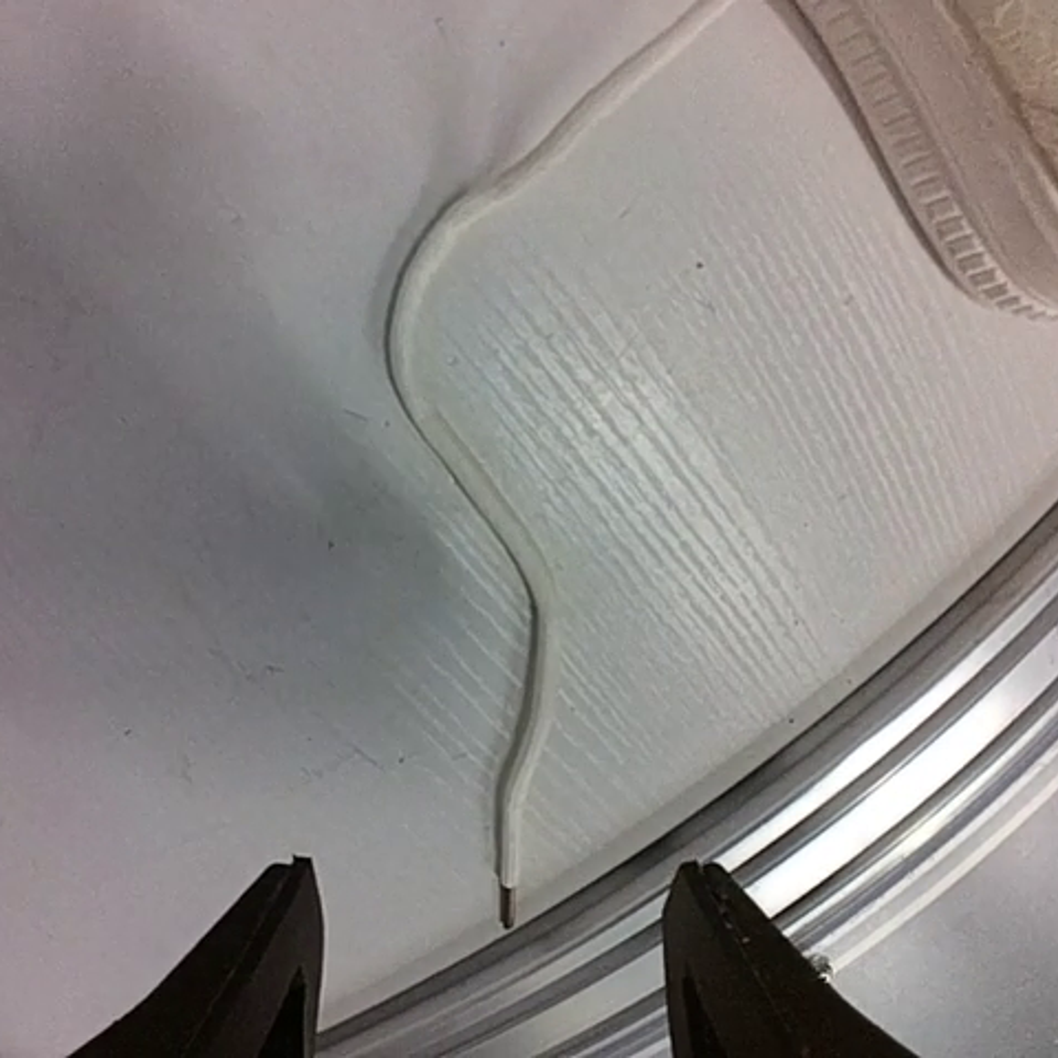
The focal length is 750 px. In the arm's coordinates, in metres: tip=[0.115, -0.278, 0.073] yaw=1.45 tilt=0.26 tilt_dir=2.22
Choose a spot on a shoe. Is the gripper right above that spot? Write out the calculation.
Shoe: at (1048, 133)
Where the gripper would land: (443, 657)
Offset right in the image ≈ 0.105 m
Offset up in the image ≈ 0.115 m
Image right, in the arm's axes = (cos(yaw), sin(yaw)) = (cos(1.45), sin(1.45)) = (0.121, 0.993)
Image up, in the arm's axes = (-sin(yaw), cos(yaw)) = (-0.993, 0.121)
Move = offset right * image right + offset up * image up = 0.105 * (0.121, 0.993) + 0.115 * (-0.993, 0.121) = (-0.101, 0.118) m
Target = tip + move = (0.115, -0.278) + (-0.101, 0.118) = (0.014, -0.160) m
Distance to move = sqrt((-0.101)^2 + 0.118^2) = 0.155 m
Lined up (within 0.02 m)? 0.155 >= 0.02, so no
